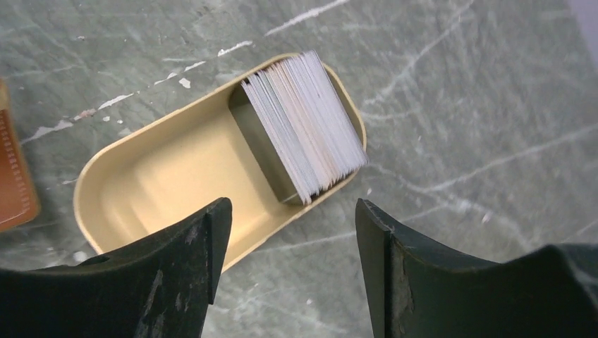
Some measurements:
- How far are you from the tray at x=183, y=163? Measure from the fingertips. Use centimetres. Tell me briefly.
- Around 11.9cm, I'd say.
